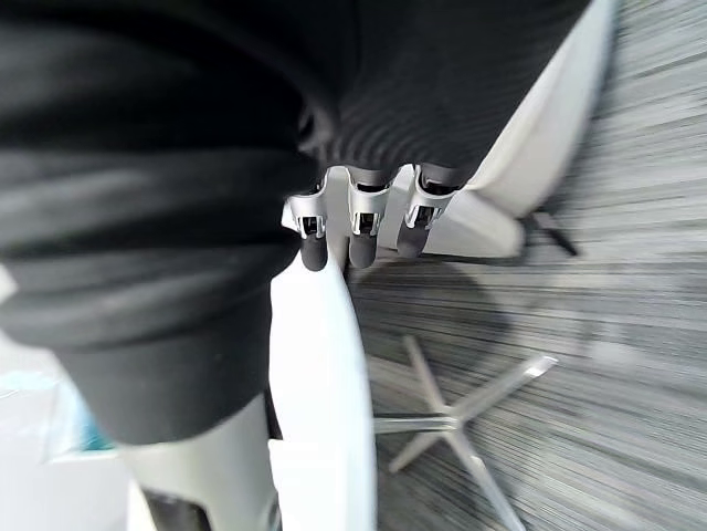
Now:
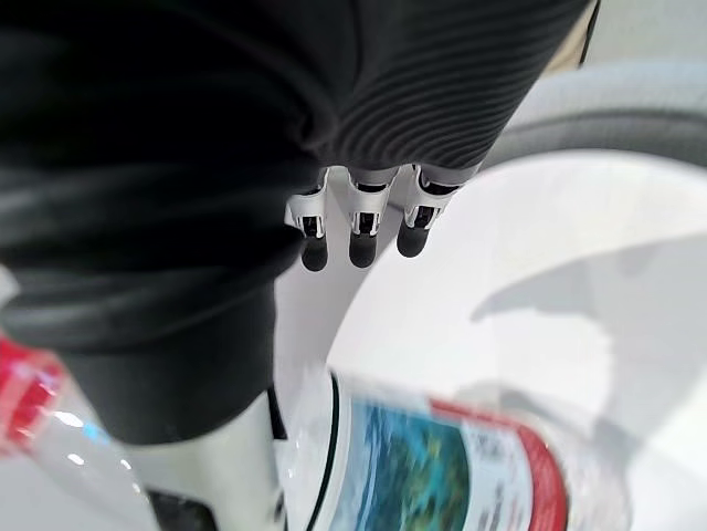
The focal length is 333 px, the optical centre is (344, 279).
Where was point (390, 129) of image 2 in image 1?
on the gripper
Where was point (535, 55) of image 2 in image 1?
on the gripper
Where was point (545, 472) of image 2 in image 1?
hidden
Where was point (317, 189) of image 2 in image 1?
on the gripper
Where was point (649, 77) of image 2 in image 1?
hidden
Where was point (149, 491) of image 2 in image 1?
on the gripper
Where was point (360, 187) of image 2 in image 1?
on the gripper
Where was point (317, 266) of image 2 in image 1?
on the gripper
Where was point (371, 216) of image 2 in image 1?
on the gripper
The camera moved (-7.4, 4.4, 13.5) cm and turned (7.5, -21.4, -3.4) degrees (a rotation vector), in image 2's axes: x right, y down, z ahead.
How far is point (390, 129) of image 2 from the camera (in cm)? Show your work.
Same point in image 1: it moves with the camera, so can't triangulate
Depth by eye ≈ 6.8 cm
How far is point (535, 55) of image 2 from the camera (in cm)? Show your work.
Same point in image 1: it moves with the camera, so can't triangulate
Depth by eye ≈ 5.4 cm
